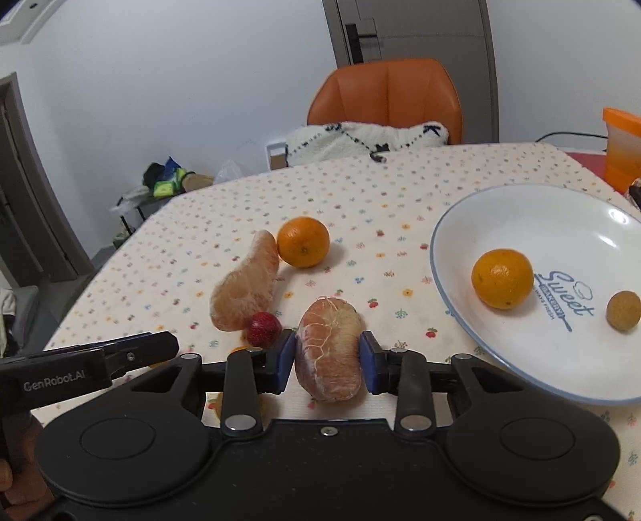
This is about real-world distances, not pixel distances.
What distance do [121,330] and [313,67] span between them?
1601 mm

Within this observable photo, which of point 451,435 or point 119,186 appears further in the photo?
point 119,186

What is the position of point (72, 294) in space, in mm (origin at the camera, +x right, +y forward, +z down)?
(-2249, 1898, 253)

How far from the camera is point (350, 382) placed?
0.392 feet

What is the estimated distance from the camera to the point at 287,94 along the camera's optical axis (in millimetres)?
1463

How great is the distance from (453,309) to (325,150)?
2.433 ft

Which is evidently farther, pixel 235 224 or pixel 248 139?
pixel 248 139

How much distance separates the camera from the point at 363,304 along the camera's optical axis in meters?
0.21

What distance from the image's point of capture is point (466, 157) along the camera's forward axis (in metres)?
0.39

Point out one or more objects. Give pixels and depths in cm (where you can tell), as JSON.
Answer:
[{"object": "small brown ball", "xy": [623, 311]}, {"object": "peeled citrus segment", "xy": [329, 353], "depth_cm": 12.2}, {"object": "orange", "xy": [303, 241], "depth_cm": 23.1}, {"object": "red fruit", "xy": [263, 330], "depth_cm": 18.0}, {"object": "white plate", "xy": [441, 249], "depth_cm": 18.0}, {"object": "larger peeled segment", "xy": [246, 289], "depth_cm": 19.5}]

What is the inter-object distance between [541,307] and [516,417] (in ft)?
0.47

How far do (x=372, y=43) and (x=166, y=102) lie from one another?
4.168 ft

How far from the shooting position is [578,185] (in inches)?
10.86

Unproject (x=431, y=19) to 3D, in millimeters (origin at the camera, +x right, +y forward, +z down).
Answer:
(538, 1113, -1301)

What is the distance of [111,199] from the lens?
1889 mm

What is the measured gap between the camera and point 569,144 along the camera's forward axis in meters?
0.82

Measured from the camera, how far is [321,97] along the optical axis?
84.2 centimetres

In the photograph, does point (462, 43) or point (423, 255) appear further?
point (462, 43)
